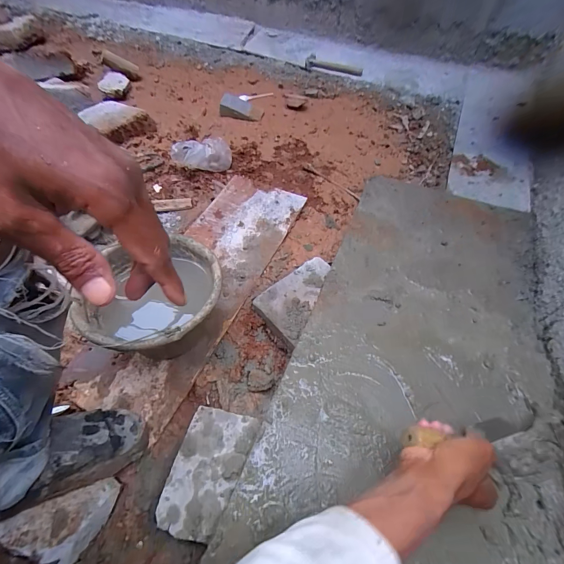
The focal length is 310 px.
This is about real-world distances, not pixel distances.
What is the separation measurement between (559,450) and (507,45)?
5.553 ft

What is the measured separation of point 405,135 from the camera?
1178 mm

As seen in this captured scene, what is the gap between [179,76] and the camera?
1.438 metres

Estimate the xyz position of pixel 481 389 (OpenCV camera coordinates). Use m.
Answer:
(0.370, 0.200, 0.573)

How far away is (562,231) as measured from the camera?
714 mm

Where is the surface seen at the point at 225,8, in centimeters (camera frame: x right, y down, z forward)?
(-31.0, -150.7, 169.8)

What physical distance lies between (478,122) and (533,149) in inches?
10.54

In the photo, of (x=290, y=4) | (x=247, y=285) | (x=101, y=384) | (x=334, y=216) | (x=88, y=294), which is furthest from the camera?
(x=290, y=4)

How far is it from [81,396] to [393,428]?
0.601 metres

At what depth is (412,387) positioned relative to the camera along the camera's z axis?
0.569 m

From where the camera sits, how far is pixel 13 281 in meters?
0.273

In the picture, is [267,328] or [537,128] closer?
[267,328]

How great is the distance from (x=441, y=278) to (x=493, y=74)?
1.295 metres

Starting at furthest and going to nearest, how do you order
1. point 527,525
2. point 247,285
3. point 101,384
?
point 247,285 → point 101,384 → point 527,525

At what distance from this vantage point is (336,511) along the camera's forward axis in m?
0.309

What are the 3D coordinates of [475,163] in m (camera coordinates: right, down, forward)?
(0.663, -0.406, 1.054)

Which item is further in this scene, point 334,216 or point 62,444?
point 334,216

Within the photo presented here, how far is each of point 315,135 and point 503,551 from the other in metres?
1.236

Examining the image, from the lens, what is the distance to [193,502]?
1.555ft

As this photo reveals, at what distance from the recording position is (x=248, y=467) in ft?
1.571

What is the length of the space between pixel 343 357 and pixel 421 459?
0.801ft

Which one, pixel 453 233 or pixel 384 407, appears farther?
pixel 453 233

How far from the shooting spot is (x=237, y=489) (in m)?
0.460
